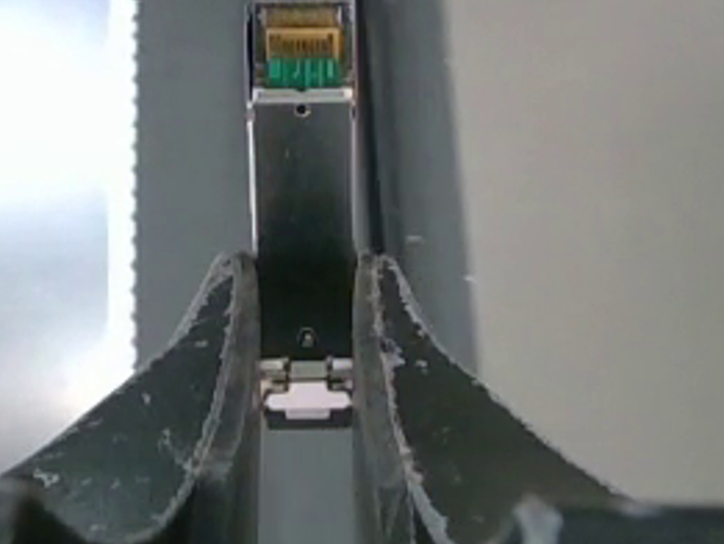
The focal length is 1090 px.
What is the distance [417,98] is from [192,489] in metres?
0.366

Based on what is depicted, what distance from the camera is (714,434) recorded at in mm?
358

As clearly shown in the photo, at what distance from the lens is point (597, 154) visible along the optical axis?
1.277 feet

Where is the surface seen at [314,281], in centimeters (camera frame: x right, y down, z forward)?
(-0.6, 0.1, 14.2)

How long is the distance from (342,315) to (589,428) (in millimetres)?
253

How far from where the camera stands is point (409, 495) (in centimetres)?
7.7

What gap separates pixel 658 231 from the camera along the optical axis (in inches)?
14.76

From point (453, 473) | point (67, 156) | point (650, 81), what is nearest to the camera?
point (453, 473)

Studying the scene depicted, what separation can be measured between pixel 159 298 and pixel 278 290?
339 mm

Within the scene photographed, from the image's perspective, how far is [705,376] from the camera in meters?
0.361

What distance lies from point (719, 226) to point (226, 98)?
0.711 ft

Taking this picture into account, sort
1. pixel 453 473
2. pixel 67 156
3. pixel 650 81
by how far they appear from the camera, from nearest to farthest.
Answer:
1. pixel 453 473
2. pixel 650 81
3. pixel 67 156

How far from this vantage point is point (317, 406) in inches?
5.84

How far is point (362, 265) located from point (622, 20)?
0.281 metres

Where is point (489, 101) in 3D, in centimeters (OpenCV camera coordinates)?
(4.9, -6.6, 41.4)

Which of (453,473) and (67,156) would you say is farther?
(67,156)

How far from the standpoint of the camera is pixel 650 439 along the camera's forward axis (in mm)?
368

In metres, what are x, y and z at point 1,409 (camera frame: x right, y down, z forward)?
(-0.168, 0.063, 0.515)

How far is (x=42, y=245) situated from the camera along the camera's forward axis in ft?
1.699

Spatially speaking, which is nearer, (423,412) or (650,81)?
(423,412)

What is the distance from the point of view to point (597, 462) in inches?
14.81
